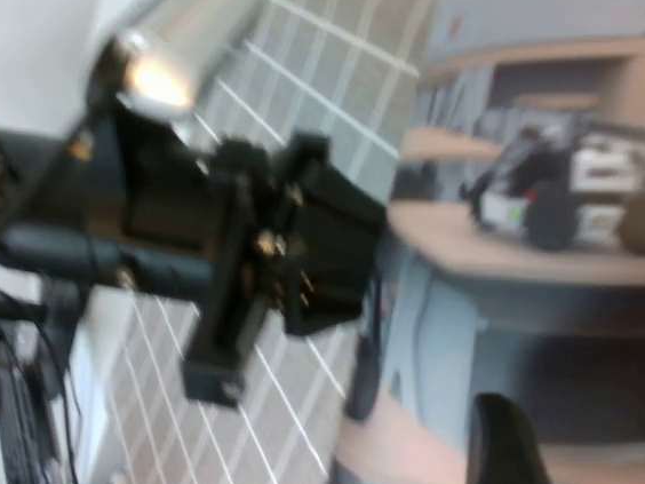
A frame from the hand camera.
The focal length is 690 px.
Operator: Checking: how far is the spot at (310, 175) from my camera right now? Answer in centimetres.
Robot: 24.6 cm or so.
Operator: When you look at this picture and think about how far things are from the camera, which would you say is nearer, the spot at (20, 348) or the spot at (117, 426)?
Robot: The closer one is the spot at (117, 426).
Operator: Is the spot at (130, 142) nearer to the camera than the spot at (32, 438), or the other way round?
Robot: The spot at (130, 142).
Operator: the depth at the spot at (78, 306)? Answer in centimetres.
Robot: Approximately 92.8 cm.
